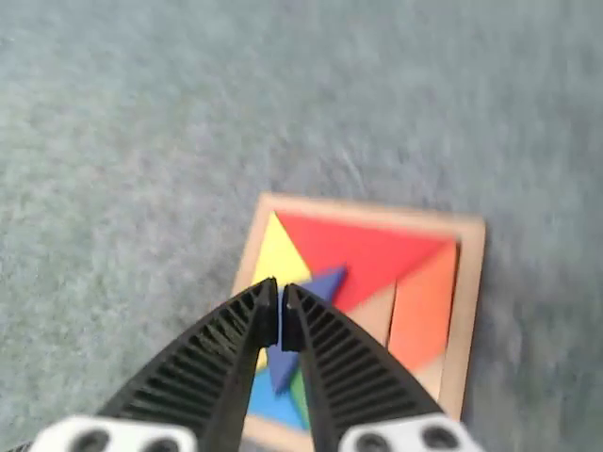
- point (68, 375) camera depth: 10.0 in
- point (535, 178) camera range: 8.2 in
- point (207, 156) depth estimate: 10.9 in
